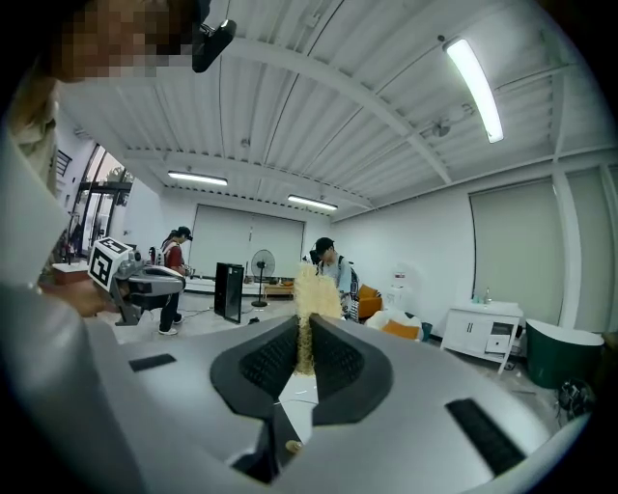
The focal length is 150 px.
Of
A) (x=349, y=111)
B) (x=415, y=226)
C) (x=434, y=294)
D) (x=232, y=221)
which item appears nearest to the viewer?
(x=349, y=111)

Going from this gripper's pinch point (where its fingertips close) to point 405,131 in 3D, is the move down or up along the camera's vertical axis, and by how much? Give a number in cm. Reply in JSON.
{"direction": "up", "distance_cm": 127.6}

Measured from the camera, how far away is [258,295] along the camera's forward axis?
413.8 cm

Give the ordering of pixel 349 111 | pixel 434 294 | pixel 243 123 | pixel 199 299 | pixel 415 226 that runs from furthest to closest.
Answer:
pixel 199 299
pixel 415 226
pixel 434 294
pixel 243 123
pixel 349 111

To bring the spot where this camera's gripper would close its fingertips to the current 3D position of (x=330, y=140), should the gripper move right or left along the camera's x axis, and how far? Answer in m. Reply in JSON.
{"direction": "right", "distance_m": 0.303}

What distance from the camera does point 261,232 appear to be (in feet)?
14.521

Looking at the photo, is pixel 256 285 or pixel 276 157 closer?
pixel 276 157

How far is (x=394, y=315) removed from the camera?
221.5 centimetres

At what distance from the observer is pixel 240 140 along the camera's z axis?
1.774 m

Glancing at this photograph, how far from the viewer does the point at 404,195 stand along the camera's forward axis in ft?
8.654

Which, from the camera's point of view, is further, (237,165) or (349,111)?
(237,165)

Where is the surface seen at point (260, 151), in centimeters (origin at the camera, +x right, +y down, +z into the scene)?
(-78.6, -149.3, 205.3)

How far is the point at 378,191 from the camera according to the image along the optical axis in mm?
2983

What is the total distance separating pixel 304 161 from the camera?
7.444 ft

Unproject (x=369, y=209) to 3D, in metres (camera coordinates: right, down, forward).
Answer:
(1.564, -0.899, 3.564)

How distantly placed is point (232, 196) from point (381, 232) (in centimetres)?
429.9

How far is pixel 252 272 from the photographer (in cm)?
362.1

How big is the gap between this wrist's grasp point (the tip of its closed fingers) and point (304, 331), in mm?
15

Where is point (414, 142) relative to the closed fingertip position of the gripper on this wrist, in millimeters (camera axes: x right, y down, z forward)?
(1239, -1246, 1159)

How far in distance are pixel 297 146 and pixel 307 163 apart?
439mm

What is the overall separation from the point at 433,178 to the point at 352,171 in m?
1.529

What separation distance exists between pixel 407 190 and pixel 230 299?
409.4cm

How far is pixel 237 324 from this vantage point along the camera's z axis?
7.408 ft

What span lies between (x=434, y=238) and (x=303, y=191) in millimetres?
3004

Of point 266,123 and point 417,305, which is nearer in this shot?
point 266,123

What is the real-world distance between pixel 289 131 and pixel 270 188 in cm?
192.5

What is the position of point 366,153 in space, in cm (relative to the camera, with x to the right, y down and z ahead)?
(86.6, -136.9, 190.8)
